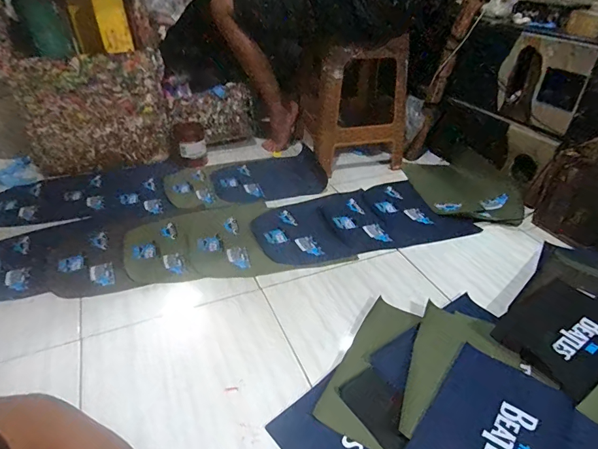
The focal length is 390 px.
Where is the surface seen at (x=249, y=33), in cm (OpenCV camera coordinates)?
(-18.8, -72.1, 149.5)

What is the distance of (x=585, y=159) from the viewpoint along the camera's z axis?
1.17 m

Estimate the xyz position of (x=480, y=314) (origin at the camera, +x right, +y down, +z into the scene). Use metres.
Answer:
(0.417, 0.207, 0.914)

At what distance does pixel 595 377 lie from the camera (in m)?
0.79

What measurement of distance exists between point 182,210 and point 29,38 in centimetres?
83.9

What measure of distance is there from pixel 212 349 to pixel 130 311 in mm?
238

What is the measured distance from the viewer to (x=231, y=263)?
1.06 metres

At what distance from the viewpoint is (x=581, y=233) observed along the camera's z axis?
113.5 cm

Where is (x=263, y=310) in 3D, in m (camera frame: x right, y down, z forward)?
(-0.083, 0.202, 0.923)

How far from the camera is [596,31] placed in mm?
1172

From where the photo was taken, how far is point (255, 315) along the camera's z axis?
910 mm

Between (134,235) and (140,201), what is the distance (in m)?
0.23

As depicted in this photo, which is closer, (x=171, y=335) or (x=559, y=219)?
(x=171, y=335)

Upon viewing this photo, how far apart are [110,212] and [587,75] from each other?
1.49 metres

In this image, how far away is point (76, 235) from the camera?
3.814 feet

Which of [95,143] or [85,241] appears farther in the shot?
[95,143]

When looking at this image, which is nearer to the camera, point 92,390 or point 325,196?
point 92,390

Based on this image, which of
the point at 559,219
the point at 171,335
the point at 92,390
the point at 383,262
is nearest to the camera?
the point at 92,390

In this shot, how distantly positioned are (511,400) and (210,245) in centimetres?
80.4

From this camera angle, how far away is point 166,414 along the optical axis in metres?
0.69

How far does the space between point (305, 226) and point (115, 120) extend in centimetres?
82.9

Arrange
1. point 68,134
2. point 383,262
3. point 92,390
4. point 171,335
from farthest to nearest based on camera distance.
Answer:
point 68,134 → point 383,262 → point 171,335 → point 92,390

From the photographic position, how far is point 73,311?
92.3cm
